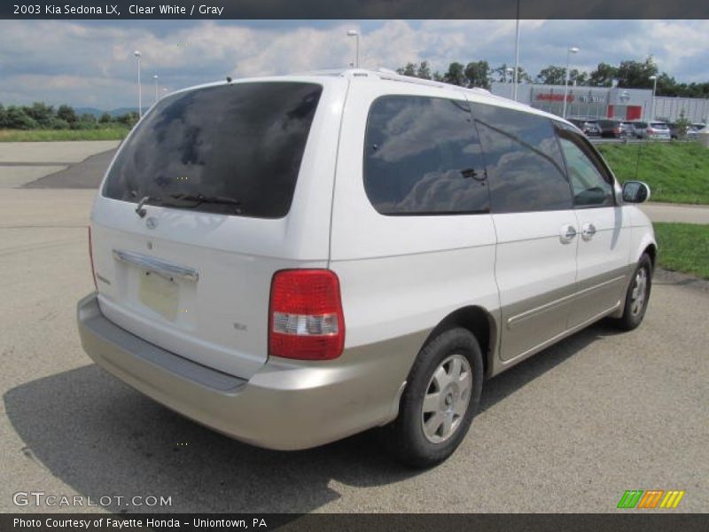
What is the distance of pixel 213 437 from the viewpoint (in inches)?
130

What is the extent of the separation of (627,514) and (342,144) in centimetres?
215

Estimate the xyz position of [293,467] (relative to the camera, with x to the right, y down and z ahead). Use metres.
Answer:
(-0.31, 1.05, 3.03)

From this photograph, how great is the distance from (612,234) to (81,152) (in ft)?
108

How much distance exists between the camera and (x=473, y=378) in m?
3.21

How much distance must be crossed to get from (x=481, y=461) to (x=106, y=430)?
2.10 meters

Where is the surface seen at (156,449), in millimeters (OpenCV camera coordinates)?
(-1060, 985, 3131)

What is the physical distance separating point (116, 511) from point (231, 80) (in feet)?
7.00

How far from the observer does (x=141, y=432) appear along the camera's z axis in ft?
10.9

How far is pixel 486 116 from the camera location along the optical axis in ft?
11.2

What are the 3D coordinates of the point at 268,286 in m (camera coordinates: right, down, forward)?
(-0.35, 0.08, 2.37)

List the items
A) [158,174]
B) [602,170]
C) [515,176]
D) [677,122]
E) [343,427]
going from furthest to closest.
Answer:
[677,122] → [602,170] → [515,176] → [158,174] → [343,427]

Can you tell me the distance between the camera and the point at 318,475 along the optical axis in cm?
296

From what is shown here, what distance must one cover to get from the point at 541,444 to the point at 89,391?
2832 mm

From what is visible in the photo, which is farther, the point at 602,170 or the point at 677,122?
the point at 677,122

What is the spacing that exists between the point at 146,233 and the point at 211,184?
46 centimetres

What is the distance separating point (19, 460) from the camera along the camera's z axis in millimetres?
2986

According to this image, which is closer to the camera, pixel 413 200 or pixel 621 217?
pixel 413 200

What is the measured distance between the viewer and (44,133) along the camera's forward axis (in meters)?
48.8

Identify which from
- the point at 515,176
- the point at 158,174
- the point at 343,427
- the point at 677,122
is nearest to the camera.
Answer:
the point at 343,427

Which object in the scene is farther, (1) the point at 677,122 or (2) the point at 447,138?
(1) the point at 677,122

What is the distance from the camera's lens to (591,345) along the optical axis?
5.10 metres

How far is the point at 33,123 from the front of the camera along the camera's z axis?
70.6 m
